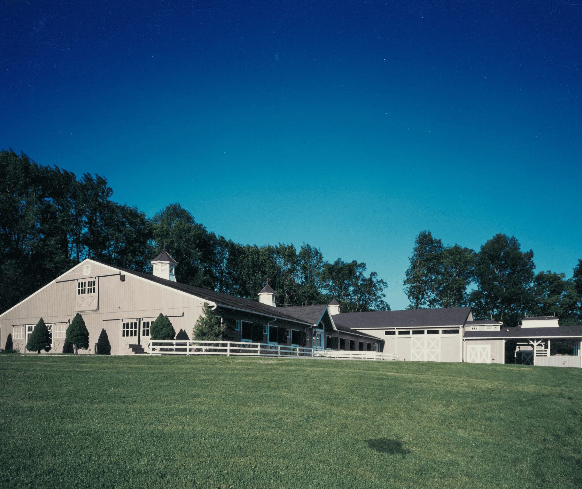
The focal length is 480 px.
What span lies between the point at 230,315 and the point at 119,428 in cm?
1849

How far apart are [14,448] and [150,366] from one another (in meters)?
9.81

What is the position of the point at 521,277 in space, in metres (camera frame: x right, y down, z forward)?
(30.78, 4.35, 63.81)

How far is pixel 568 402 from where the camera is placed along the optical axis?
12859mm

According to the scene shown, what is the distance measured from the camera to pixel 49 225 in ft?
139

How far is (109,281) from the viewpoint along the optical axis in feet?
92.8

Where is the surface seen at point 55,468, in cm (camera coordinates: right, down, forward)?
(-285, 271, 579)

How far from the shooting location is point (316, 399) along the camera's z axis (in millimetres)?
10781

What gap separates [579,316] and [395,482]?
6826cm

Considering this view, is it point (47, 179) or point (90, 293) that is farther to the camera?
point (47, 179)

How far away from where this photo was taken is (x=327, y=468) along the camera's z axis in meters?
6.70

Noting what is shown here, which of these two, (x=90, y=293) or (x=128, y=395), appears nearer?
(x=128, y=395)

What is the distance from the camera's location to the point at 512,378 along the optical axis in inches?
663

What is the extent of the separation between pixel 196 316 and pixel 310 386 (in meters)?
13.4

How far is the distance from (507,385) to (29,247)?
126 feet

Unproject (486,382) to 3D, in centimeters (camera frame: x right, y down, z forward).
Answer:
(625, 439, 1527)

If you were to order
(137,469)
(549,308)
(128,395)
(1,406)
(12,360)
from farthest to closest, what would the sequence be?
(549,308) > (12,360) > (128,395) > (1,406) > (137,469)

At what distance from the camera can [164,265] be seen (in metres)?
32.7

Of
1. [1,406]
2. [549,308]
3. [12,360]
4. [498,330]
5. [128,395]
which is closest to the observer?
[1,406]

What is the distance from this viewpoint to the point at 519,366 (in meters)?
23.0

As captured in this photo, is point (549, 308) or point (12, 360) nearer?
point (12, 360)

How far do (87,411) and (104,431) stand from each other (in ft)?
4.31

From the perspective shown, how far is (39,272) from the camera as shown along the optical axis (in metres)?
43.0
